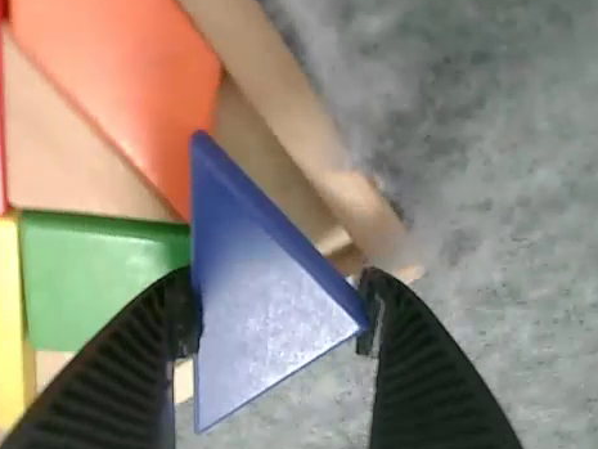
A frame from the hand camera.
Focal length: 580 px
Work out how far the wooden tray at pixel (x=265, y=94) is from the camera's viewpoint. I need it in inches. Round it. 4in.
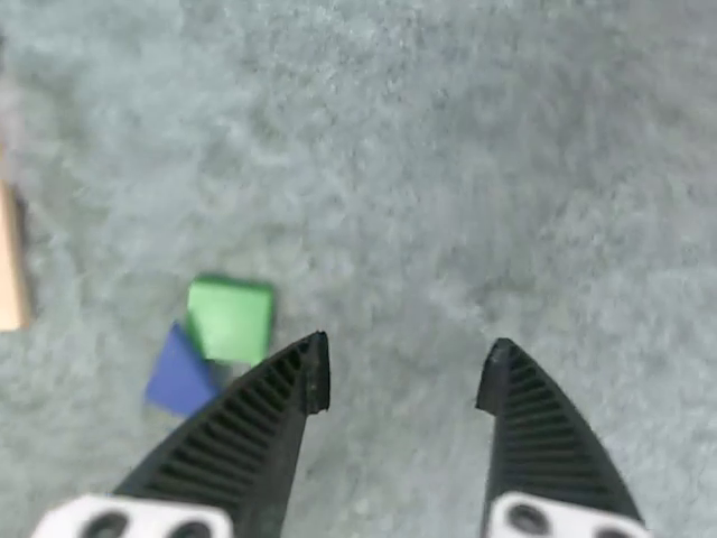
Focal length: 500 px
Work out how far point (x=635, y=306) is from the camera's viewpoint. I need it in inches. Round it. 10in.
